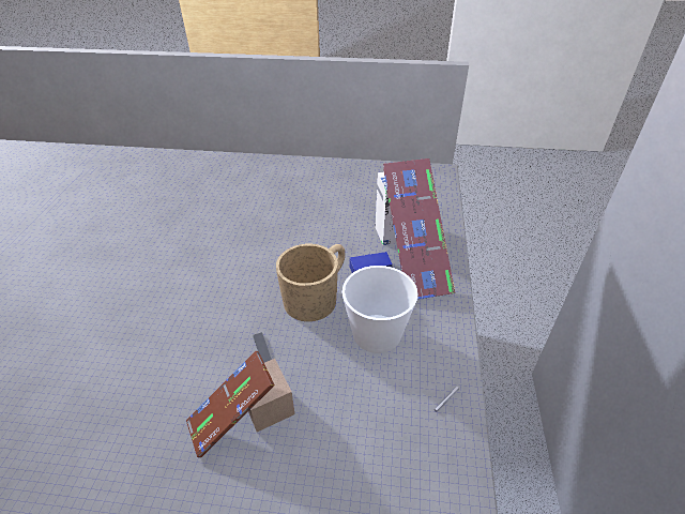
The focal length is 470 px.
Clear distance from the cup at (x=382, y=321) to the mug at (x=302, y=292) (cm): 2
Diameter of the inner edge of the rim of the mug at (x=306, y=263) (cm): 7
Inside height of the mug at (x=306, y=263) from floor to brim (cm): 6
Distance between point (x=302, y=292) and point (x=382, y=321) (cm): 11
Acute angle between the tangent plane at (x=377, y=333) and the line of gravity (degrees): 10
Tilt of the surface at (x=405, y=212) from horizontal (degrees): 40
